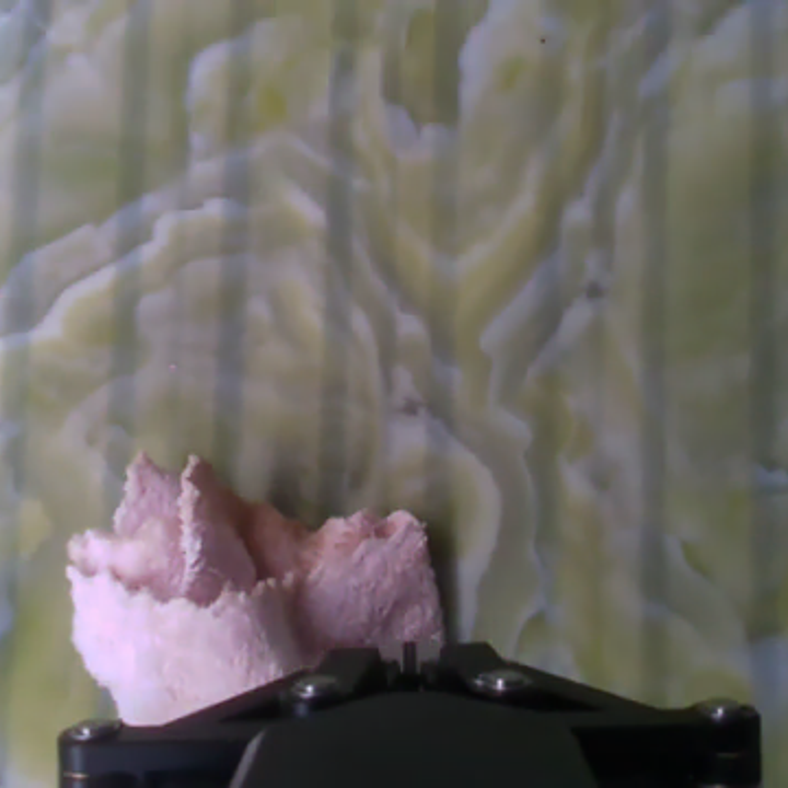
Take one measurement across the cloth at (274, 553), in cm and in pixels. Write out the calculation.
Actual span ≈ 11.6 cm
Edges: (73, 609), (411, 515)
Apparent span = √((411 − 73)² + (609 − 515)²) = 351 px
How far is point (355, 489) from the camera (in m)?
0.37
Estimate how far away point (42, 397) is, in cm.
37.0
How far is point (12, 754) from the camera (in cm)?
36.0
